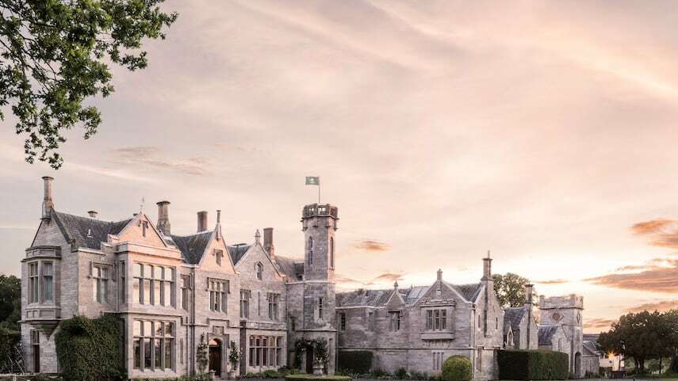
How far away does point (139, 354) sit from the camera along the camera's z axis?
4265cm

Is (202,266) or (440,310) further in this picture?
(440,310)

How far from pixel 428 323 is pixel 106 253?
27.7 metres

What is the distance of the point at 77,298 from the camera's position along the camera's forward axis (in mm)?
40291

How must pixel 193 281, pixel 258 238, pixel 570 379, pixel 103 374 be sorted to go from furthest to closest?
pixel 570 379, pixel 258 238, pixel 193 281, pixel 103 374

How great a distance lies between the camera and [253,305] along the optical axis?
5430 centimetres

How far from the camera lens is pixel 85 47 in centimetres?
1261

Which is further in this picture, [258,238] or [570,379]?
[570,379]

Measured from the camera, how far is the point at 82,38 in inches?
490

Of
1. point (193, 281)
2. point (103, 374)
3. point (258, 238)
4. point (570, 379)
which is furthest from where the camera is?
point (570, 379)

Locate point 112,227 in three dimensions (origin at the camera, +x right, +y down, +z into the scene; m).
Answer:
(-13.75, 2.26, 44.69)

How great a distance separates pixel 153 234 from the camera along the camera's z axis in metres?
45.0

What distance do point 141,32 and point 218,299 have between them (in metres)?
38.5

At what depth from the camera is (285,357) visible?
5616cm

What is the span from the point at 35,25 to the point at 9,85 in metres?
1.76

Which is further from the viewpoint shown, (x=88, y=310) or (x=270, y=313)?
(x=270, y=313)

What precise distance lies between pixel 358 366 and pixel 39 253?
96.0 feet

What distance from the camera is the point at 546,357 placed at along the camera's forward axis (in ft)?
207

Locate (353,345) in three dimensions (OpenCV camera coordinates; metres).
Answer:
(1.17, 13.06, 62.82)

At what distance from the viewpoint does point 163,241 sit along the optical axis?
4573 centimetres

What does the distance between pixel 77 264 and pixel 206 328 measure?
1069 centimetres

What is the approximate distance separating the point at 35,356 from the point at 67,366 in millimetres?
3660

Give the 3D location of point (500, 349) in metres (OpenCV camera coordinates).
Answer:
(12.89, 12.76, 60.41)
